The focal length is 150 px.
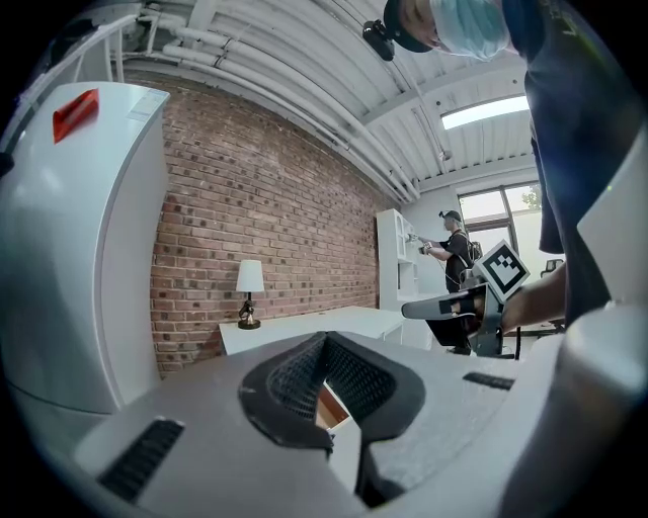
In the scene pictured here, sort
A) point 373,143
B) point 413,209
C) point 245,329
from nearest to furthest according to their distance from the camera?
1. point 245,329
2. point 373,143
3. point 413,209

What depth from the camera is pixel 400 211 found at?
316.3 cm

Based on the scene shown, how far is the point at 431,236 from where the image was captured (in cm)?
273.5

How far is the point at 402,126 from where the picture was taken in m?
1.61

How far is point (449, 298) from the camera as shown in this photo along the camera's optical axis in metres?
0.18

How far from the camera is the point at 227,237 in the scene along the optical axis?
859 millimetres

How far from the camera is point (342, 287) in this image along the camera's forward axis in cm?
155.6

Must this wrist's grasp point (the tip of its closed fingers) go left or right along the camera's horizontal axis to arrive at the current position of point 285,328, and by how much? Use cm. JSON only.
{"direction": "left", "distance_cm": 25.5}

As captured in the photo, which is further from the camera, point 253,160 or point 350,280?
point 350,280

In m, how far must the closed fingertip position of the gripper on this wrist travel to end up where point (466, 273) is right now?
0.25

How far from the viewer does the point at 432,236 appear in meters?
2.72

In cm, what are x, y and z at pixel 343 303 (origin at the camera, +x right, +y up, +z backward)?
(18.3, -47.9, -154.7)

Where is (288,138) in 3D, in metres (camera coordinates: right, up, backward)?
(-0.369, 1.157, -1.232)

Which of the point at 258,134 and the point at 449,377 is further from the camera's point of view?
the point at 258,134

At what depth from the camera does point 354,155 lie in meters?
1.74

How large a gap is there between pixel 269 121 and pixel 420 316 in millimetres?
1762

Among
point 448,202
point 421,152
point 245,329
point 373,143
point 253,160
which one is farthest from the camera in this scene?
point 448,202

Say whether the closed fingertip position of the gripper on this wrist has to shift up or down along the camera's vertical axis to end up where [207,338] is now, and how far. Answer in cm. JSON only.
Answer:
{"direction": "down", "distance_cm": 42.8}

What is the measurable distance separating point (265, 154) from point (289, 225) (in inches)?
25.08

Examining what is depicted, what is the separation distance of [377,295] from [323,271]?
3.499 feet

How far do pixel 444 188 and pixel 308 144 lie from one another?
2943mm

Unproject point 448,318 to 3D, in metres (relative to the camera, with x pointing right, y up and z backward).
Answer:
(0.177, -0.089, -0.179)

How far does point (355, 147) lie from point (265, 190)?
1316mm

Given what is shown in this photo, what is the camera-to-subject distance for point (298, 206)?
1.26m

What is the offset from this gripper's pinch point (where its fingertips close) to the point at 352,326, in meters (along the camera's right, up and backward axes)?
(0.167, -0.402, -0.834)

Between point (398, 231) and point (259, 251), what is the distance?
1752 millimetres

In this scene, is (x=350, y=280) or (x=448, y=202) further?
(x=448, y=202)
